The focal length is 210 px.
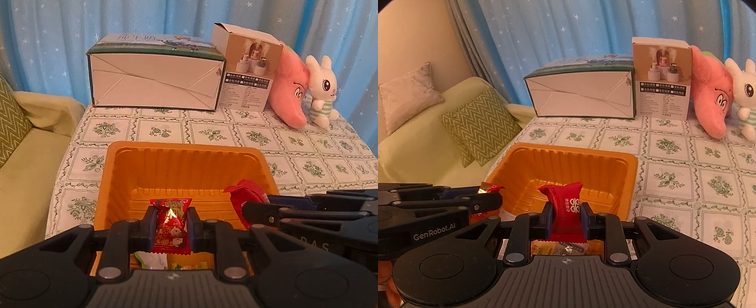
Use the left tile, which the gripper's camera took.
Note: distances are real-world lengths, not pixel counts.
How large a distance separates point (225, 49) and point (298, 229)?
38.9cm

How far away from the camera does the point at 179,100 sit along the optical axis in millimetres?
446

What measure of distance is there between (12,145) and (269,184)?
97.0cm

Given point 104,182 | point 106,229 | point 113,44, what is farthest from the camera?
point 113,44

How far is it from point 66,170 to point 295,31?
72.4cm

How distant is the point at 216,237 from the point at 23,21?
3.684 ft

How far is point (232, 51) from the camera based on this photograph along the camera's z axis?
15.91 inches

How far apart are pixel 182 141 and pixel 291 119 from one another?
10.85 inches

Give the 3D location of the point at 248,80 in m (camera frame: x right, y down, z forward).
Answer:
(0.137, -0.166, 0.452)

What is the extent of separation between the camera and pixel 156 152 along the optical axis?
273mm

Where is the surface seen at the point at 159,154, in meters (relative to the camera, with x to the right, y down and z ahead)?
(-0.039, 0.000, 0.276)

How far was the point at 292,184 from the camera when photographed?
34.9cm

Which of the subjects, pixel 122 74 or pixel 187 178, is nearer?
pixel 187 178

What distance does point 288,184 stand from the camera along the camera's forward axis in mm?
349

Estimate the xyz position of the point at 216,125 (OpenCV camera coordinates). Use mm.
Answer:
(57, -60, 440)

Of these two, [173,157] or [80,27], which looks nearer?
[173,157]

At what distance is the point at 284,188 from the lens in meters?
0.341

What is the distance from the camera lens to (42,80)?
83.6 cm

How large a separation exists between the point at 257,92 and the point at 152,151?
0.324 meters

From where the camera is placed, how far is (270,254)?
69 mm

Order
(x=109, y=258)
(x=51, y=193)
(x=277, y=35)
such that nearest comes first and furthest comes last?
(x=109, y=258), (x=277, y=35), (x=51, y=193)

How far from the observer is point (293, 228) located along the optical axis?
121 millimetres

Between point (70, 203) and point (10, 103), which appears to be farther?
point (10, 103)
